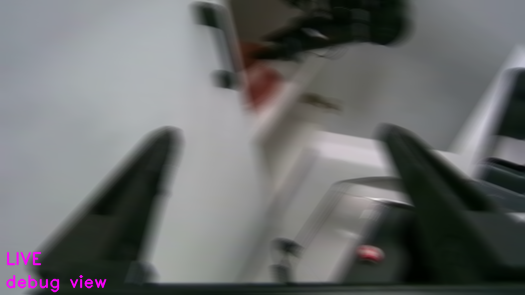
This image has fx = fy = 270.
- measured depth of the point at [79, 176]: 8.1 in
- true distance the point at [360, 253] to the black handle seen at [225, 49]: 17.3 in
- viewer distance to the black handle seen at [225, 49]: 11.7 in
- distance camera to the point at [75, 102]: 7.4 in
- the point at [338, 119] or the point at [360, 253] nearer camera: the point at [360, 253]
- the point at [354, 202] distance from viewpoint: 22.8 in
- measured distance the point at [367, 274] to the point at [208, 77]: 17.2 in
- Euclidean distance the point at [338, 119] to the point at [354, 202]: 12.9 in
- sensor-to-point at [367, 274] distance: 19.2 in
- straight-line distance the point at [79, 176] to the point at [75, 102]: 2.3 in
